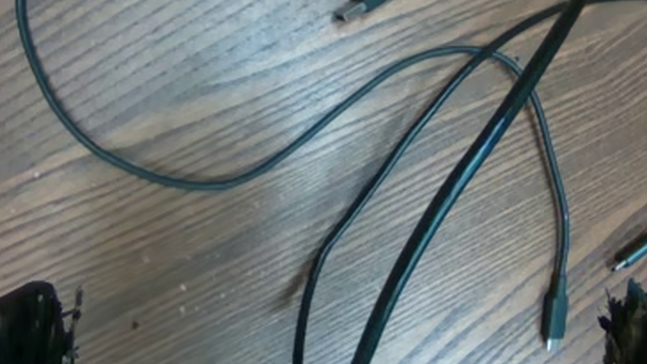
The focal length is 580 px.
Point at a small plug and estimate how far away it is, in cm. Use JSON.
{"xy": [555, 306], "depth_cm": 31.0}
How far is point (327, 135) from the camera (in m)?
0.295
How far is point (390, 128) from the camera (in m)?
0.301
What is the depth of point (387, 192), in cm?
30.1
